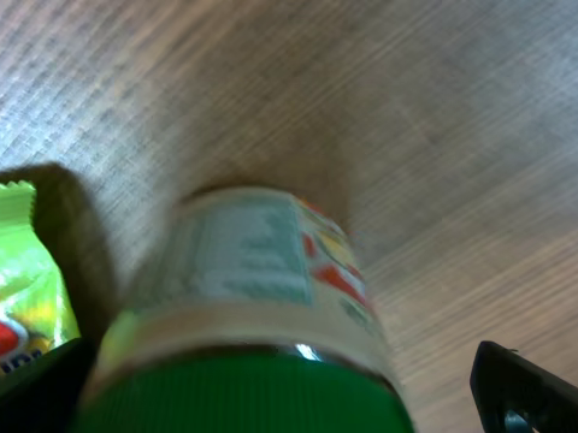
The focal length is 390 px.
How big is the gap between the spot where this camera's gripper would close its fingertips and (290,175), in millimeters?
51

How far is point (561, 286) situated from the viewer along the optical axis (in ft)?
0.474

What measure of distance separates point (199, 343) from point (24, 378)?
37mm

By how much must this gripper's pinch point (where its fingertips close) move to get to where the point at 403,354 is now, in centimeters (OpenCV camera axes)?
(4.8, 2.1, 6.3)

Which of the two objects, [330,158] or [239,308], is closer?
[239,308]

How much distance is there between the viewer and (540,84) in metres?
0.107

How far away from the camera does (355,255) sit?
13.1cm

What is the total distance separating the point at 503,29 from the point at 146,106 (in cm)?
9.4

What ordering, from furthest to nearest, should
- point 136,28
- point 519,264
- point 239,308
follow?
point 519,264
point 136,28
point 239,308

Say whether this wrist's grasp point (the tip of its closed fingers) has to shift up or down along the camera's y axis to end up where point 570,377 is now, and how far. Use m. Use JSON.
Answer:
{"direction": "down", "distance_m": 0.036}

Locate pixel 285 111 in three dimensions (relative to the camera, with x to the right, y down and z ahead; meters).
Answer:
(-0.001, -0.028, 0.106)

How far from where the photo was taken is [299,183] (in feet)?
0.382

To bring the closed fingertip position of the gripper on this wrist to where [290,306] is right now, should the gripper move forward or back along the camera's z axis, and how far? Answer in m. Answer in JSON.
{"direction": "back", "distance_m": 0.027}

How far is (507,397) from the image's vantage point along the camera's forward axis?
81mm

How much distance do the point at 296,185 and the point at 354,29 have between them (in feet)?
0.147

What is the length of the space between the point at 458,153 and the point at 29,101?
11.9 cm

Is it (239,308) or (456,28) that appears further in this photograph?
(456,28)

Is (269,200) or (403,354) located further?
(403,354)

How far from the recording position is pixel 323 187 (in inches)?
4.64

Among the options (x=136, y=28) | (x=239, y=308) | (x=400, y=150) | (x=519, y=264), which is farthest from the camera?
(x=519, y=264)

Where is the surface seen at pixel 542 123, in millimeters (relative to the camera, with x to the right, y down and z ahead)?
(73, -27, 112)

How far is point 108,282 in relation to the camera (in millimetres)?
130

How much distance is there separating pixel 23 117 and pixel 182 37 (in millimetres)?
48

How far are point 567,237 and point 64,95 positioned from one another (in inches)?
6.37

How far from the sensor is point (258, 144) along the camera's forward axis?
110mm

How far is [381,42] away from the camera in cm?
9.9

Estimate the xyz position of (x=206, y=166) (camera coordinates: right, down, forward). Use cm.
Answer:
(-2.4, -1.4, 11.2)
